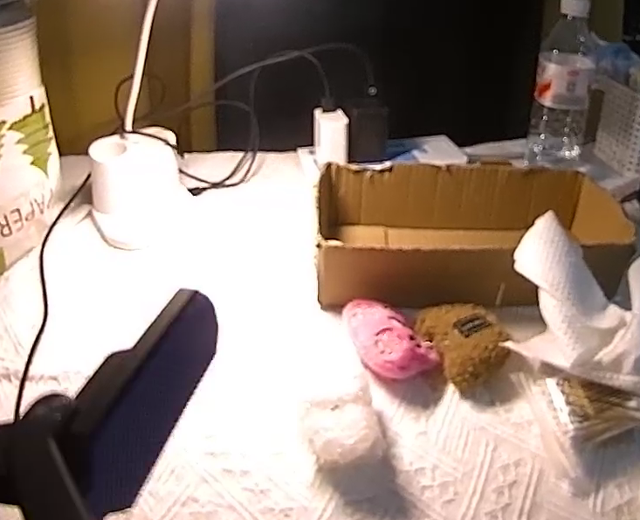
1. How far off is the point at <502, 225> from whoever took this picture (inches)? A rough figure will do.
20 in
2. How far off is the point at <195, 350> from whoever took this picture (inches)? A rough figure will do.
4 in
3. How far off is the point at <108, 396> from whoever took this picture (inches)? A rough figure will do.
3 in
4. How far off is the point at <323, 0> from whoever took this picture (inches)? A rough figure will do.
36 in
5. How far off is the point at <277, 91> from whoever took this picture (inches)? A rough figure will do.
38 in
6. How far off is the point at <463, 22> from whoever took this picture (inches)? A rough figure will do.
41 in
